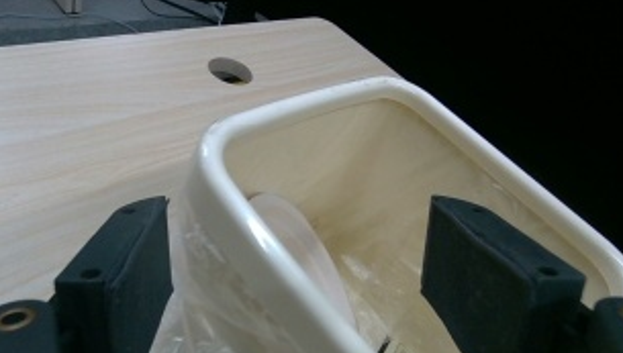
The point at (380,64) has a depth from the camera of 62.6 cm.
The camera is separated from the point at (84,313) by 6.4 cm.
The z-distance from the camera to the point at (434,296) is 10.3 cm.
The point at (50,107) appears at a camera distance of 33.7 cm.
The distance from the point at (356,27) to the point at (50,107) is 108.3 cm.
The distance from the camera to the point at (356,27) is 130.0 cm.
